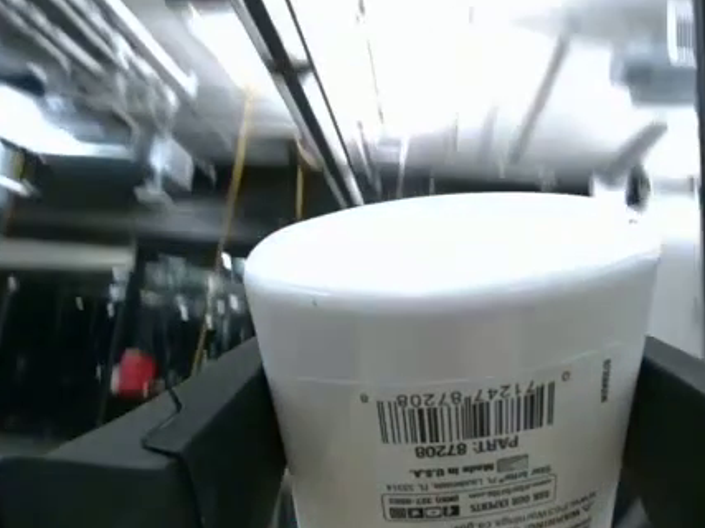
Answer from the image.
point x=284, y=177 or point x=58, y=103 nearer to camera
(A) point x=284, y=177 (B) point x=58, y=103
Answer: B
Find the depth of the white bottle at x=451, y=365.
(A) 0.02 meters (B) 0.05 meters (C) 0.03 meters (D) 0.07 meters
Answer: D
Where along the depth axis is point x=638, y=0, counting from the camera?
(A) 0.97 meters (B) 1.58 meters (C) 2.57 meters
Answer: C
How far is point x=662, y=418 from me, looking through this camera?
(A) 0.08 meters (B) 0.04 meters (C) 0.05 meters
Answer: A
Work out how far point x=690, y=454 is from the camera's viewpoint.
(A) 0.14 meters (B) 0.07 meters
Answer: B
Can you estimate how far the white bottle at x=451, y=365 is from point x=45, y=84?
(A) 8.32 meters (B) 4.53 meters
Answer: B
